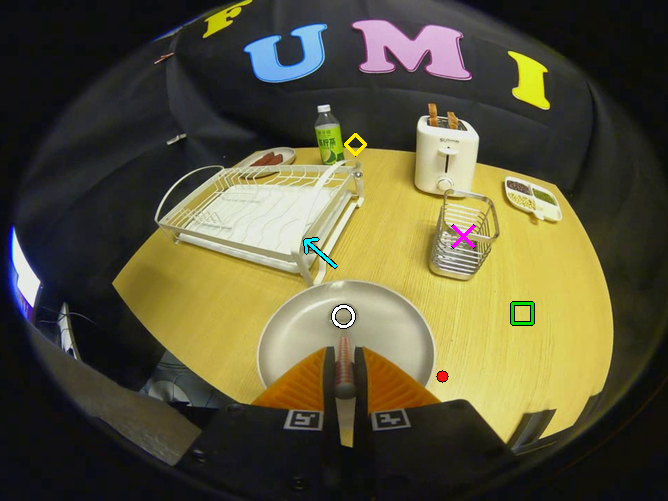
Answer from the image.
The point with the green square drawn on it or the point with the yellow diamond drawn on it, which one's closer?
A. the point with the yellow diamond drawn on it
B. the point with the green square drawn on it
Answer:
B
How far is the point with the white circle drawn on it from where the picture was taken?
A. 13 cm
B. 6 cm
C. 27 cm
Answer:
C
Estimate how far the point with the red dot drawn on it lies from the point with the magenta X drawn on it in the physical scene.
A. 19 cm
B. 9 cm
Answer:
A
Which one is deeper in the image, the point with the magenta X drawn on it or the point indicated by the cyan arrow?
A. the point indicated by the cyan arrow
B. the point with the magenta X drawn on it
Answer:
A
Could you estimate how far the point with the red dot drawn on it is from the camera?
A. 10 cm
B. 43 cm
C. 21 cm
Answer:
C
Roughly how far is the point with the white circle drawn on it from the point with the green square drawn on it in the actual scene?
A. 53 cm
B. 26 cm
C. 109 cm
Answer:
B
